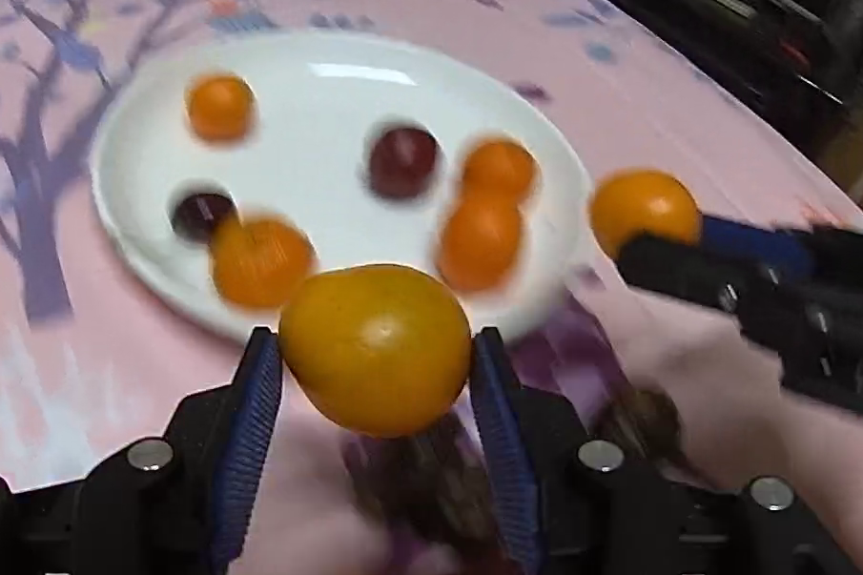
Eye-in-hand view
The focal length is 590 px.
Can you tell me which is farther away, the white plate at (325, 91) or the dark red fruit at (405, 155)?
The farther one is the white plate.

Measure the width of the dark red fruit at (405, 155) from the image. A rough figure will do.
Somewhere near 3cm.

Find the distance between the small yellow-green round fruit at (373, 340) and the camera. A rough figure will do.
It's about 12cm away.

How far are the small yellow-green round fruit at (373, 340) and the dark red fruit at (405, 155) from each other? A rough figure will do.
Roughly 18cm in a straight line.

